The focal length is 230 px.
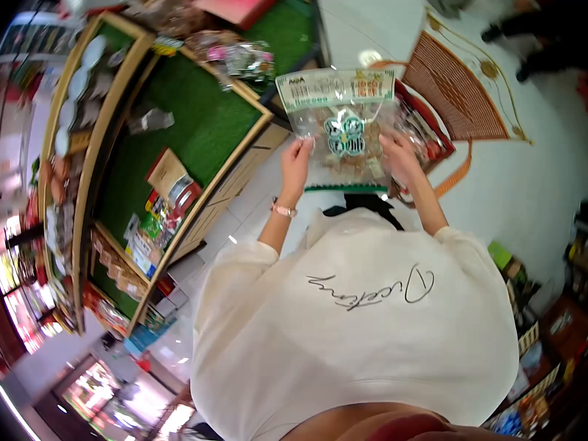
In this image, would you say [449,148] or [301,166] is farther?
[449,148]

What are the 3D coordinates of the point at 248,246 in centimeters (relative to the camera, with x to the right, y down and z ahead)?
(-9.1, 5.2, 43.9)

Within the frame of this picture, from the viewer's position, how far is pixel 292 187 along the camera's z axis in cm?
44.2

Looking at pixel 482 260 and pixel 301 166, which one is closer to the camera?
pixel 482 260

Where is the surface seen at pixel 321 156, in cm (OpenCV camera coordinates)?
(6.0, -13.8, 47.3)

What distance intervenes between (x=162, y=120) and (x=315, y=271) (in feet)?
3.04

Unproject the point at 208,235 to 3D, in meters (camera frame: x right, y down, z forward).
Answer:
(-0.682, 0.121, 1.709)

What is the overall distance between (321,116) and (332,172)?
0.438 feet

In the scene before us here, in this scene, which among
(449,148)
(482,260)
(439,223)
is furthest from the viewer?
(449,148)

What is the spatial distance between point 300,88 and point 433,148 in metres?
0.72

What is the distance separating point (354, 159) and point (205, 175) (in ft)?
2.10

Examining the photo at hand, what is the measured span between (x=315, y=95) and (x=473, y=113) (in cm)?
57.5

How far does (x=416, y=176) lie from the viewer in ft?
1.30

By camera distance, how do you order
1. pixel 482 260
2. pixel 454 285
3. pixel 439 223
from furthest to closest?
pixel 439 223 → pixel 482 260 → pixel 454 285

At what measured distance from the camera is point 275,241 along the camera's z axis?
45.4cm

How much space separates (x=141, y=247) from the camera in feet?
3.25

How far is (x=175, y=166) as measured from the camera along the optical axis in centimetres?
83.8

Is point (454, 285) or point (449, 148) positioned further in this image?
point (449, 148)

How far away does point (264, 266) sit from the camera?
39.4 centimetres

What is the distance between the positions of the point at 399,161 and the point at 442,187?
438 mm

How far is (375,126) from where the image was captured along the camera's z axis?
397 millimetres

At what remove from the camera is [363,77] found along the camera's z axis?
0.33 meters

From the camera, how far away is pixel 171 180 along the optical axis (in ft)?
2.85
